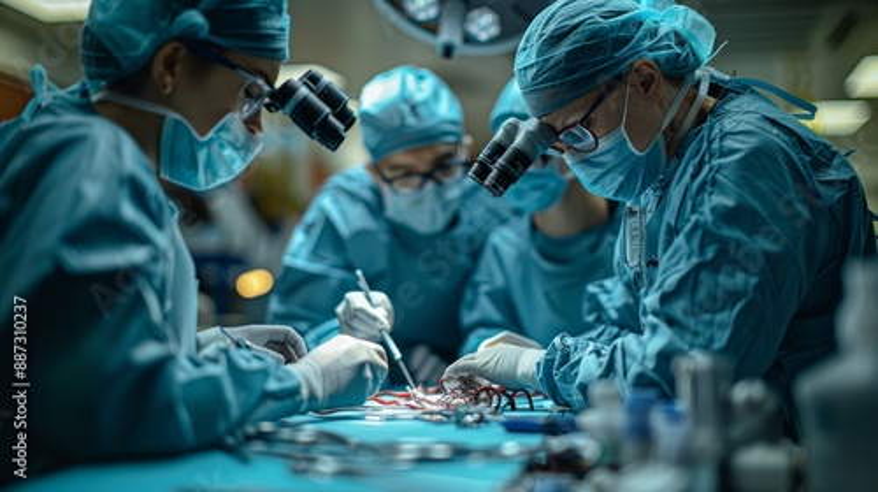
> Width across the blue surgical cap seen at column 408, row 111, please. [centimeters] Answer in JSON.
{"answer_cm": 20}
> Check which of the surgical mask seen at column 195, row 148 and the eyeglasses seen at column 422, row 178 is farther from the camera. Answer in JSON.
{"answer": "eyeglasses"}
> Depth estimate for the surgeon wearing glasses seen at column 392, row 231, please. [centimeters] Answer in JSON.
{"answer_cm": 249}
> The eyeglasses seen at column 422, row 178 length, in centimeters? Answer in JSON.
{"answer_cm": 17}
